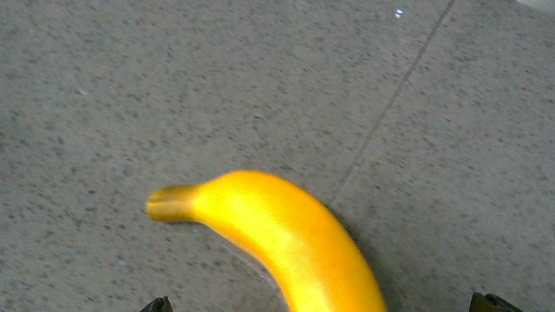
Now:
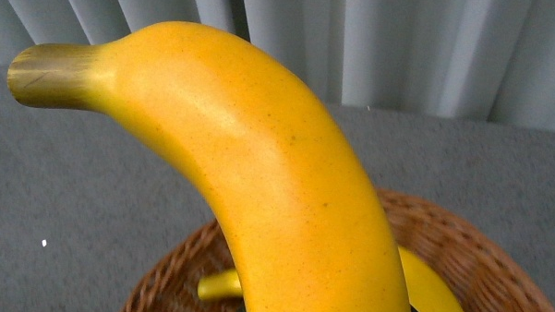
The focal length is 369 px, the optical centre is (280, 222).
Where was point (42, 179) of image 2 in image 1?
[89, 125]
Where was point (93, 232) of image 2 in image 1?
[206, 305]
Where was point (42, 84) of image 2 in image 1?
moved
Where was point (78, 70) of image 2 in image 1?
moved
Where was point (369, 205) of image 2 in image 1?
moved
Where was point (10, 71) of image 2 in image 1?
moved
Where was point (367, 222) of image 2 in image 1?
moved
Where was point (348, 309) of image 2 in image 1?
moved
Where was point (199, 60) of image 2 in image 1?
moved
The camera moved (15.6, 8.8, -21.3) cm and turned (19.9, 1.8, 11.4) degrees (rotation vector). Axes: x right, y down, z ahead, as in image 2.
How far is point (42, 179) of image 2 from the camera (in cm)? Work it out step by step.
Match in image 1: (89, 125)
Lens distortion: small
With the camera's turn undone = (89, 125) rotated by (-19.9, -1.8, -11.4) degrees = (74, 295)
Shift in y = 295 − 179 = 116 px
Pixels from centre = 295 − 222 = 73 px
Depth = (focal length × move down − pixels from centre × move ahead) ÷ shift = (369 × 8.8 − 73 × (-21.3)) ÷ 116 = (3247.2 − (-1554.9)) ÷ 116 = 4802.1 ÷ 116 = 41.4 cm
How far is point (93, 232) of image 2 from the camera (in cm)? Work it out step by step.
Match in image 1: (206, 305)
Lens distortion: small
With the camera's turn undone = (206, 305) rotated by (-19.9, -1.8, -11.4) degrees = (216, 476)
Shift in y = 476 − 232 = 244 px
Pixels from centre = 476 − 222 = 254 px
Depth = (focal length × move down − pixels from centre × move ahead) ÷ shift = (369 × 8.8 − 254 × (-21.3)) ÷ 244 = (3247.2 − (-5410.2)) ÷ 244 = 8657.4 ÷ 244 = 35.5 cm
